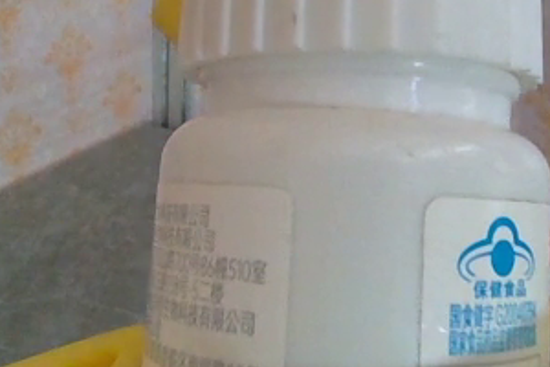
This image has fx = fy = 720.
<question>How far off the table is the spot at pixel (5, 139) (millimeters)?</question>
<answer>Relative to the table, the height of the spot at pixel (5, 139) is 39 millimetres.</answer>
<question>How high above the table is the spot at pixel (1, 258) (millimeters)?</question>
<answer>The spot at pixel (1, 258) is 0 millimetres above the table.</answer>
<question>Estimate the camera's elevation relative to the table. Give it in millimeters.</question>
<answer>The camera is 302 millimetres above the table.</answer>
